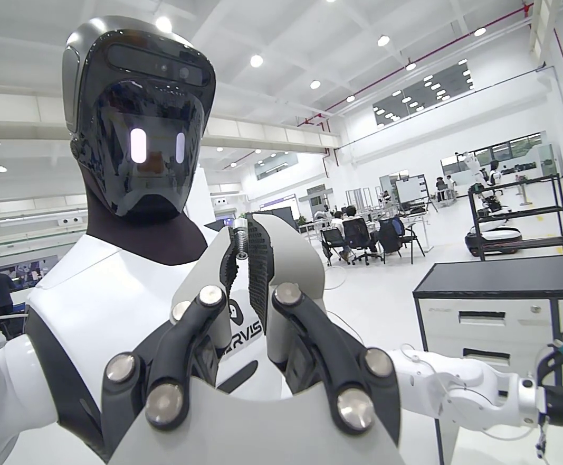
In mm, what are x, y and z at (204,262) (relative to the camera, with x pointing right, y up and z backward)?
(-33, -12, -103)

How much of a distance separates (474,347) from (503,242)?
2856mm

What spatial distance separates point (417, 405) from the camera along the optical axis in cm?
46.0

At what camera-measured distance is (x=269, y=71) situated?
5.25 metres

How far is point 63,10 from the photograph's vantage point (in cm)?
288.3

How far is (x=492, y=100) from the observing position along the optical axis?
5.96 meters

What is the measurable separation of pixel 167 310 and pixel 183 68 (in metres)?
0.26

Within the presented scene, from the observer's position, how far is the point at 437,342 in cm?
88.3

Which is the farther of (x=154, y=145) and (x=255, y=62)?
(x=255, y=62)

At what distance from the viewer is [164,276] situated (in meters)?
0.27

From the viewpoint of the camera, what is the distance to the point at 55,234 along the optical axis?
532.5cm

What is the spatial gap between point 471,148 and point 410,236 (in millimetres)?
3915

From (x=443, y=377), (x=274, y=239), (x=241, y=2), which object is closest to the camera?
(x=274, y=239)

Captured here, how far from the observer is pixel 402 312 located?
9.084 feet

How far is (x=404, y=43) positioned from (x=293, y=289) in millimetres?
7126

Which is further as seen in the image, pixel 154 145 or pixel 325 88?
pixel 325 88

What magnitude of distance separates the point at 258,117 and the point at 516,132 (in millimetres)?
6244

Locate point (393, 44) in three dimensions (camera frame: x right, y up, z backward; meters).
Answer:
(2.378, 3.991, -5.311)

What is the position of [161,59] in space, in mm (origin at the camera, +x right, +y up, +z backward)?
(-125, 179, -249)

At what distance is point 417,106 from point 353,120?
179.1cm

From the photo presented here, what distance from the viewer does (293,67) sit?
5.32 m

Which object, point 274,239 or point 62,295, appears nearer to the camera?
point 274,239

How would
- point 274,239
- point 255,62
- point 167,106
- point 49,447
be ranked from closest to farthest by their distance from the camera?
point 274,239 < point 167,106 < point 49,447 < point 255,62
